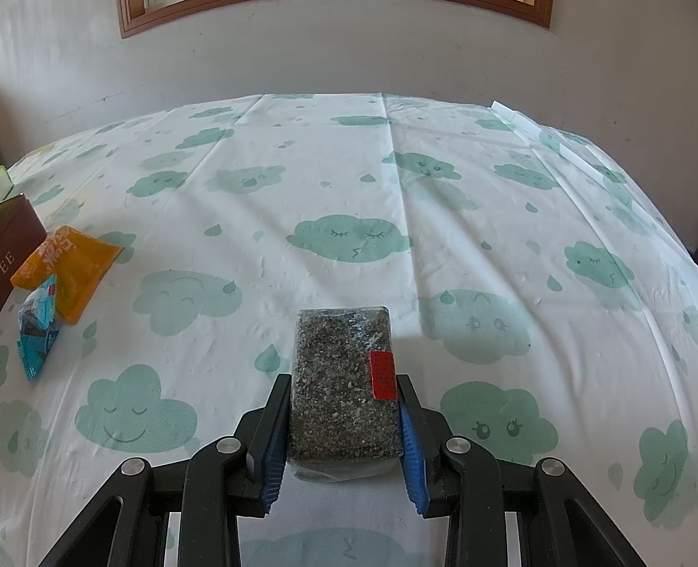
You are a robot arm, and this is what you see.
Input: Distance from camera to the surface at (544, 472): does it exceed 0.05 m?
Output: yes
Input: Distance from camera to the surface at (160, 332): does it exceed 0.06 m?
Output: yes
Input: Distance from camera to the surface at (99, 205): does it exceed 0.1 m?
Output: yes
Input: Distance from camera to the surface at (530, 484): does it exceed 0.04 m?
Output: yes
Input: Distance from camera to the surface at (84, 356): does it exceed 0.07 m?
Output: yes
